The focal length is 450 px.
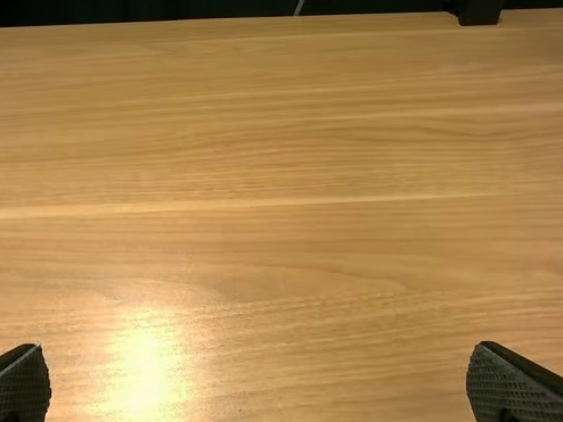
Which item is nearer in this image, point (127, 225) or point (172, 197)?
point (127, 225)

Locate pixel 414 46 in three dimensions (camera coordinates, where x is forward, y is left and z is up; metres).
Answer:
(0.508, -0.147, 0.185)

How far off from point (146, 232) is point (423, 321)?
0.18m

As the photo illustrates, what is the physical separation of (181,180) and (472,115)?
25.9cm

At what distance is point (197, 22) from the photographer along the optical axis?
1.826 ft

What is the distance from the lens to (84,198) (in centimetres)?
31.2

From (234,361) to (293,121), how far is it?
0.23 m

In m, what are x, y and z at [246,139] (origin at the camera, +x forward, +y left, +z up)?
(0.368, 0.029, 0.059)

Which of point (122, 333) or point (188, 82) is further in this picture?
point (188, 82)

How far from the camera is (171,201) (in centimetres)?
31.1

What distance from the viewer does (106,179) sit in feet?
1.07

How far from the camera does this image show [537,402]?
0.07m

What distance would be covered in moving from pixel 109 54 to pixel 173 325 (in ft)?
1.21

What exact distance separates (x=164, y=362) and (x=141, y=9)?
62.2 centimetres

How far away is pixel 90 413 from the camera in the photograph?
202 mm

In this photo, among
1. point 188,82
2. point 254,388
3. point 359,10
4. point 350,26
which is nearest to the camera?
point 254,388

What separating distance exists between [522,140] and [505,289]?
16.6cm

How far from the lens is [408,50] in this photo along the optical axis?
498 millimetres

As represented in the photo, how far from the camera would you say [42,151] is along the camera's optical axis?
1.155ft

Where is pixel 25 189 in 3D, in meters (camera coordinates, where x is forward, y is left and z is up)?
(0.318, 0.190, 0.016)

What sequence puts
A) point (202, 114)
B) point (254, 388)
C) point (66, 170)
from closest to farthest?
point (254, 388) < point (66, 170) < point (202, 114)

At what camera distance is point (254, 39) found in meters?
0.52
